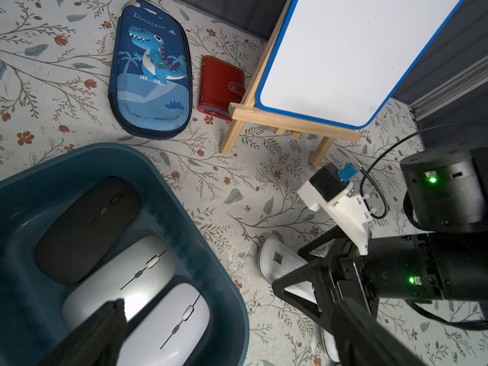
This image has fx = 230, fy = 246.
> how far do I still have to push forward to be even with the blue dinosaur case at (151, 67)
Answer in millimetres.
Around 290 mm
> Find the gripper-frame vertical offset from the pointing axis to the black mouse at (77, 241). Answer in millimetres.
Down: 63 mm
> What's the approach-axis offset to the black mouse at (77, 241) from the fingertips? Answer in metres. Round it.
Around 0.11 m
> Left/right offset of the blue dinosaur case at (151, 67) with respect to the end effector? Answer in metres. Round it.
Left: 0.10 m
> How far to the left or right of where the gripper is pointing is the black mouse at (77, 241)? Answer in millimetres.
Left: 143 mm
